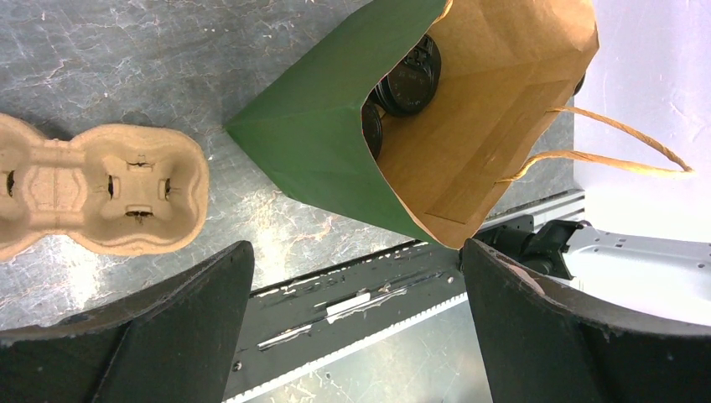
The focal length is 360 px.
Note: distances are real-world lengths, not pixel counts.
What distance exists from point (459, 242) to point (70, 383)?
19.6 centimetres

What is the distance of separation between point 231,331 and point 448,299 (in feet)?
1.758

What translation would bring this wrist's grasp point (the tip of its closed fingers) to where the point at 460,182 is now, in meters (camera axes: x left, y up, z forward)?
(-0.076, 0.034, 0.121)

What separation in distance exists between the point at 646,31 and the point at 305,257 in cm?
74.1

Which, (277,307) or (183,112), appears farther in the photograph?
(277,307)

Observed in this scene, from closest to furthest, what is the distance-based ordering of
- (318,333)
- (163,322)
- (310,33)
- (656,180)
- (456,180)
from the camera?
(163,322) → (456,180) → (310,33) → (318,333) → (656,180)

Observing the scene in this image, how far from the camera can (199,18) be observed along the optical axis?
367mm

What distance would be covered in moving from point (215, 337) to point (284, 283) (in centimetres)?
35.6

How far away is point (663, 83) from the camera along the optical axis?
25.95 inches

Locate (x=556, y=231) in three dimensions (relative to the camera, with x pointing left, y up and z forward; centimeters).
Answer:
(-29.8, -4.4, 55.2)

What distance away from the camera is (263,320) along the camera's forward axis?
440 mm

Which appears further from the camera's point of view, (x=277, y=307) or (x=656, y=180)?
(x=656, y=180)

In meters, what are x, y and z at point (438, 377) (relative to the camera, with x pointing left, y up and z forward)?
(-0.133, -0.300, 0.620)

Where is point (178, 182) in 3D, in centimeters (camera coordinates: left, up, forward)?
(16.7, 1.8, 32.8)

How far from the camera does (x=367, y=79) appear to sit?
0.616 feet

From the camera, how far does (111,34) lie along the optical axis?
33.0 centimetres

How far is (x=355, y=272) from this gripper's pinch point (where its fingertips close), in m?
0.366

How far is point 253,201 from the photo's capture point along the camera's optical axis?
1.377ft

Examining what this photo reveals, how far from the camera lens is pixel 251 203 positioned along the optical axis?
0.418 meters

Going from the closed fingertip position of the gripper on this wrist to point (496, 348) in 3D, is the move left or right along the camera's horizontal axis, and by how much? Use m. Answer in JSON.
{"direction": "right", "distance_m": 0.044}

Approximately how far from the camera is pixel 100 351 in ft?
0.201

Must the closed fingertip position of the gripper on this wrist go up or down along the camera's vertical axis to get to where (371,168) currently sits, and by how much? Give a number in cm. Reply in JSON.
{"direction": "up", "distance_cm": 3.7}

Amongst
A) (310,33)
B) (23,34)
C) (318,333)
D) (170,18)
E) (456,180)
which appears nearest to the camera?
(456,180)

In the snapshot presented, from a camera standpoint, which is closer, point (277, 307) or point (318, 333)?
point (277, 307)

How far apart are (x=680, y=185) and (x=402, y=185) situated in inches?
25.99

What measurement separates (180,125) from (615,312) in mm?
393
